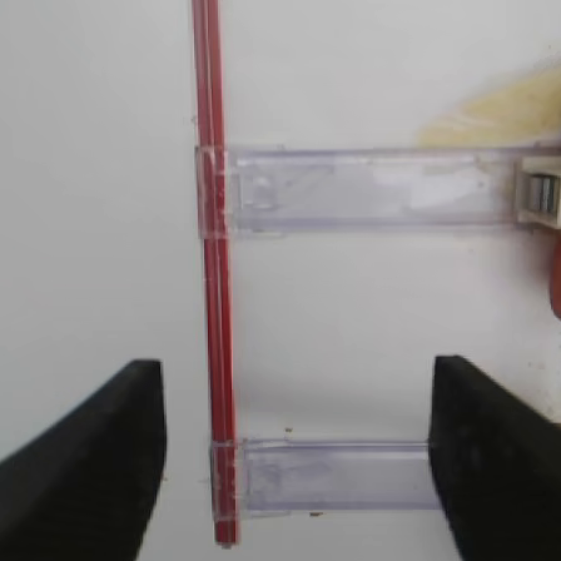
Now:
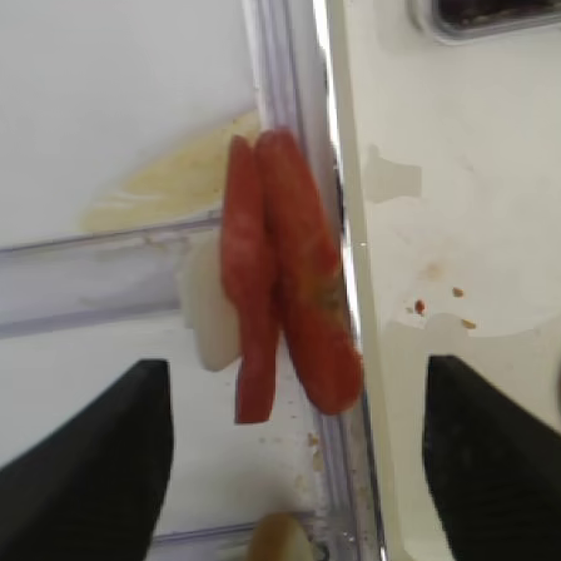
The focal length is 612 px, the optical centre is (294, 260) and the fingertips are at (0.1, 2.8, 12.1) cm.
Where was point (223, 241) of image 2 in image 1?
out of view
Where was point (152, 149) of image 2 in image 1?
[499, 78]
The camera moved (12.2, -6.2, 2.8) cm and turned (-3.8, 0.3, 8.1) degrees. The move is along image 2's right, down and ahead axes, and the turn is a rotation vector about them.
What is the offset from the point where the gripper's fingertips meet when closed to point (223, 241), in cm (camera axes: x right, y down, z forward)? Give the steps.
In image 1: out of view, so can't triangulate
Depth by eye ≈ 18.0 cm
Right of the camera = (x - centre x) × depth / focal length = (223 - 294) × 18.0 / 612 = -2.1 cm
Down from the camera = (y - centre y) × depth / focal length = (241 - 260) × 18.0 / 612 = -0.6 cm
From the fingertips = (right, down, depth) - fingertips = (-2.1, -0.6, 18.0) - (0.1, 2.8, 12.1) = (-2.2, -3.4, 5.9) cm
Is that point where the fingertips would close? no
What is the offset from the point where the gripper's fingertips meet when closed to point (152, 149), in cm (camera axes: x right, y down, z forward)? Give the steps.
In image 1: (499, 78)
Lens distortion: small
With the camera's turn undone = (499, 78) rotated by (3.8, -0.3, -8.1) degrees = (469, 6)
Disparity in x = 469 - 152 = 317 px
Pixels from centre = 469 - 294 = 175 px
Depth = (focal length × move right - pixels from centre × move ahead) / disparity = (612 × 12.2 - 175 × 2.8) / 317 = (7466.4 - 490) / 317 = 6976.4 / 317 = 22.0 cm
Right of the camera = (x - centre x) × depth / focal length = (152 - 294) × 22.0 / 612 = -5.1 cm
Down from the camera = (y - centre y) × depth / focal length = (149 - 260) × 22.0 / 612 = -4.0 cm
From the fingertips = (right, down, depth) - fingertips = (-5.1, -4.0, 22.0) - (0.1, 2.8, 12.1) = (-5.2, -6.8, 9.9) cm
Is that point where the fingertips would close? no
